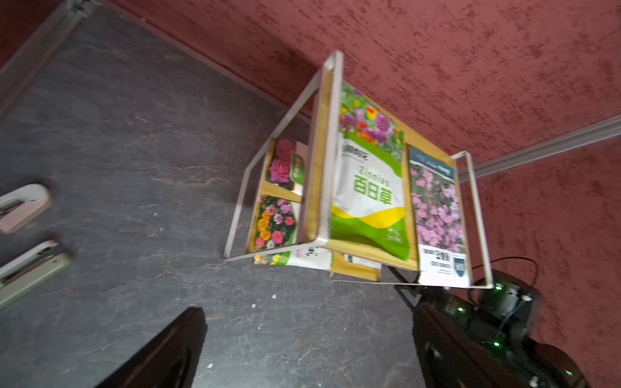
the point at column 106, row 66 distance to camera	43.2 centimeters
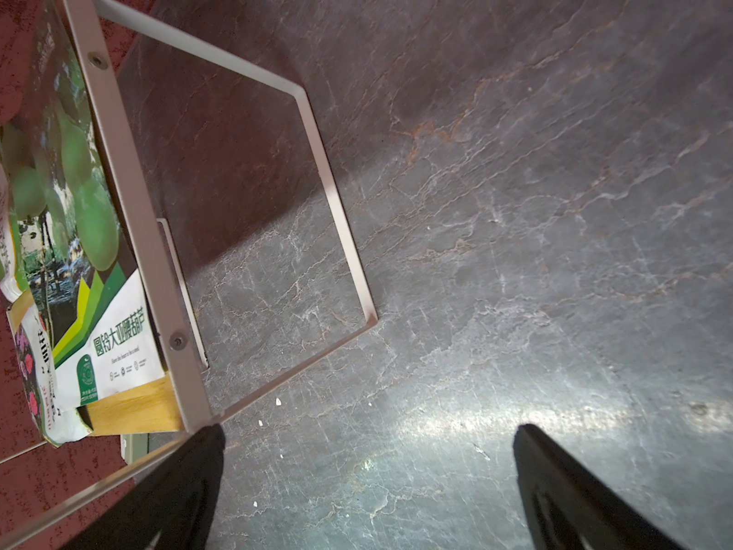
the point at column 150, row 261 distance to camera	13.5 centimeters
